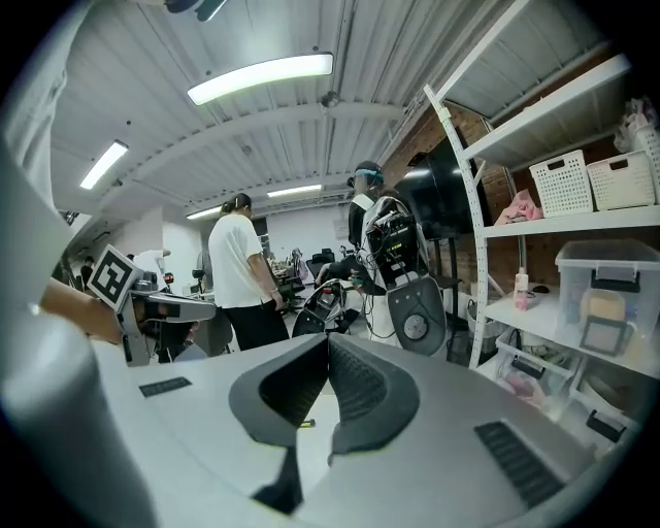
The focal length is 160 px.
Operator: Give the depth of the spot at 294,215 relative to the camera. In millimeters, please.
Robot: 4711
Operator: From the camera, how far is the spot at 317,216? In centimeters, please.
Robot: 475.0
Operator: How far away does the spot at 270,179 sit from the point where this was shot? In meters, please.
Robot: 3.238
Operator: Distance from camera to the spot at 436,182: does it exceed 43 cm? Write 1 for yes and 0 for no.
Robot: 1
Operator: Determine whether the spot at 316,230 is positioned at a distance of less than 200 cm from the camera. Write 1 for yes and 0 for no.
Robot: 0
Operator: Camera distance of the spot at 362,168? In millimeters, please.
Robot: 892
